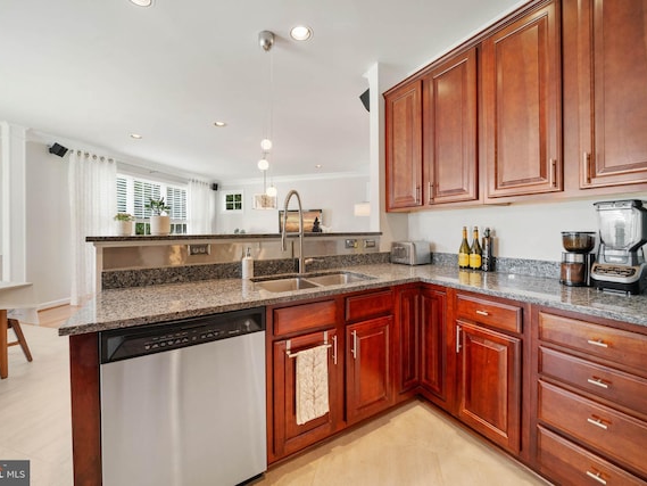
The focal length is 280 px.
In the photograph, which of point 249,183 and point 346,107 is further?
point 249,183

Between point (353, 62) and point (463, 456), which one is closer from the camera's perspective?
point (463, 456)

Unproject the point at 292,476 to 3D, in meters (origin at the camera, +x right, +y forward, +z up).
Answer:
(-0.15, 1.38, -1.13)

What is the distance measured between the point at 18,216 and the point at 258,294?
465cm

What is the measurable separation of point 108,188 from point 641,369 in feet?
21.4

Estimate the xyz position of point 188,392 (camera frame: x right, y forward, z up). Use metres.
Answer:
(-0.54, 1.11, -0.59)

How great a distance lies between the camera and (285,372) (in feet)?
4.45

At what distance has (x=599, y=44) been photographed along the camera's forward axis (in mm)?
1347

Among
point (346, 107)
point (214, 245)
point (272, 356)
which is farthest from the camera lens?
point (346, 107)

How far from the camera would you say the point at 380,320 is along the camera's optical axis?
5.57 feet

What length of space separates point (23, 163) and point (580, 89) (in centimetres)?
602

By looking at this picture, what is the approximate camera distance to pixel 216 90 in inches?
114

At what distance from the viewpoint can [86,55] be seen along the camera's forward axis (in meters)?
2.25

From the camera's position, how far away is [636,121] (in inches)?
49.5

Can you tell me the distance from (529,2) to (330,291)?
6.30ft

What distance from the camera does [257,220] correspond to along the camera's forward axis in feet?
25.6

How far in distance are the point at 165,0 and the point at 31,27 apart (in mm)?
1118

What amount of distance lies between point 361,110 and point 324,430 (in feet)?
10.8

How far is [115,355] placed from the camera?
0.97m

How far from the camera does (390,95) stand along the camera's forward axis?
245 centimetres

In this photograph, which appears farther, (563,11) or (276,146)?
(276,146)

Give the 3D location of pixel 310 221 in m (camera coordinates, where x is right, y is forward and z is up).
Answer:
(-0.35, 7.44, 0.56)

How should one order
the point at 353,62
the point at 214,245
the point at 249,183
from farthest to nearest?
the point at 249,183 → the point at 353,62 → the point at 214,245
